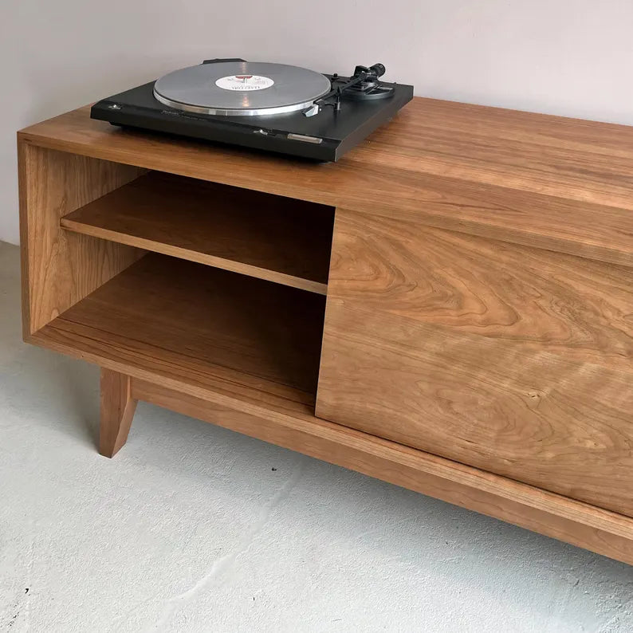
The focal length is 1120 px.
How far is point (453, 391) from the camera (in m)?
1.746
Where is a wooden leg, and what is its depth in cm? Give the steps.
Position in the image: (115, 411)
Opposite edges: (112, 456), (117, 371)
Apparent size = √((117 - 112)² + (456 - 371)²) = 85 px
True size ≈ 16.0 cm
Depth = focal length × true size / apparent size = 1120 × 16.0 / 85 = 210.8 cm
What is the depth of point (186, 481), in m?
2.107
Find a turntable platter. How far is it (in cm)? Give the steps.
Position in the image: (241, 88)
Opposite edges: (154, 90), (329, 87)
Apparent size = √((329 - 154)² + (90 - 87)²) = 175 px
True size ≈ 30.0 cm
Depth = focal length × true size / apparent size = 1120 × 30.0 / 175 = 192.0 cm
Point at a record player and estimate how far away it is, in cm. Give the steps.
Position in the image: (261, 107)
Opposite edges: (96, 104), (404, 104)
Apparent size = 404 - 96 = 308 px
True size ≈ 51.0 cm
Depth = focal length × true size / apparent size = 1120 × 51.0 / 308 = 185.5 cm
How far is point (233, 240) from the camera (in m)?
1.921
